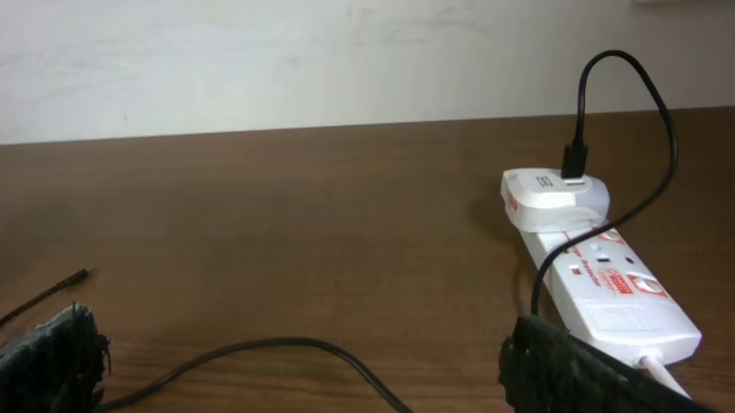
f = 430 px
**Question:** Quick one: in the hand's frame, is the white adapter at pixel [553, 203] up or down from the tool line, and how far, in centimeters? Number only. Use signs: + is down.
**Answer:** 8.6

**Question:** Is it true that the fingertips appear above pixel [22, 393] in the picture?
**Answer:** yes

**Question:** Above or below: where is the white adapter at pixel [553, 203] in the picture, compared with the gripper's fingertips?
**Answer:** above

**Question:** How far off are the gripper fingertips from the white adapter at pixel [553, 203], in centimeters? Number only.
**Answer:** 30.0

